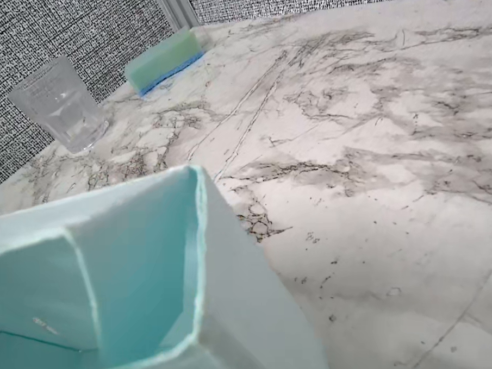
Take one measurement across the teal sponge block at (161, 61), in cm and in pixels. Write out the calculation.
True span ≈ 11.0 cm
Edges: (129, 82), (196, 39)
Span in pixels = sqrt((196 - 129)^2 + (82 - 39)^2) = 80 px
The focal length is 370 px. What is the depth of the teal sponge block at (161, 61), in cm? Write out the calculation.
Distance = focal length * true span / span in pixels = 370 * 11.0 / 80 = 50.9 cm
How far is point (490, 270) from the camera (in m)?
0.156
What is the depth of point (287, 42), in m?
0.423
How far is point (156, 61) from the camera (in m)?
0.514
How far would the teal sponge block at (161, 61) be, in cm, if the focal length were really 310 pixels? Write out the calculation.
Distance = focal length * true span / span in pixels = 310 * 11.0 / 80 = 42.6 cm
